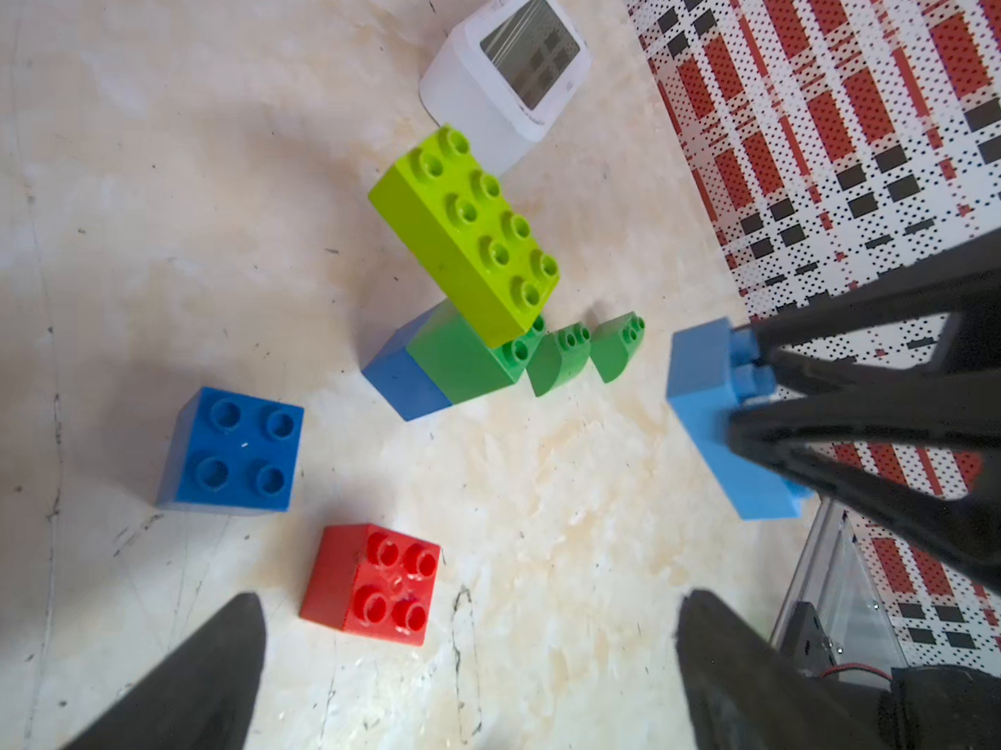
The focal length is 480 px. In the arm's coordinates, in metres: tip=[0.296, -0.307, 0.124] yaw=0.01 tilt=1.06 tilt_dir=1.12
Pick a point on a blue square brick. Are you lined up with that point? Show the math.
Blue square brick: at (231, 450)
Going straight down, the gripper lands at: (278, 602)
Error right in the picture ≈ -0.035 m
Error up in the picture ≈ 0.039 m
Picture right, in the arm's axes = (cos(yaw), sin(yaw)) = (cos(0.01), sin(0.01)) = (1.000, 0.010)
Picture up, in the arm's axes = (-sin(yaw), cos(yaw)) = (-0.010, 1.000)
Move = error right · picture right + error up · picture up = -0.035 · (1.000, 0.010) + 0.039 · (-0.010, 1.000) = (-0.035, 0.039) m
Goal = tip + move = (0.296, -0.307) + (-0.035, 0.039) = (0.261, -0.268) m
Length of the move = √((-0.035)² + 0.039²) = 0.052 m
Lined up (within 0.02 m)? 0.052 ≥ 0.02, so no
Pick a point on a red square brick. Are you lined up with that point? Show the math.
Red square brick: at (372, 585)
Going straight down, the gripper lands at: (278, 602)
Error right in the picture ≈ 0.017 m
Error up in the picture ≈ 0.006 m
Picture right, in the arm's axes = (cos(yaw), sin(yaw)) = (cos(0.01), sin(0.01)) = (1.000, 0.010)
Picture up, in the arm's axes = (-sin(yaw), cos(yaw)) = (-0.010, 1.000)
Move = error right · picture right + error up · picture up = 0.017 · (1.000, 0.010) + 0.006 · (-0.010, 1.000) = (0.017, 0.006) m
Goal = tip + move = (0.296, -0.307) + (0.017, 0.006) = (0.313, -0.301) m
Length of the move = √(0.017² + 0.006²) = 0.018 m
Lined up (within 0.02 m)? 0.018 < 0.02, so yes
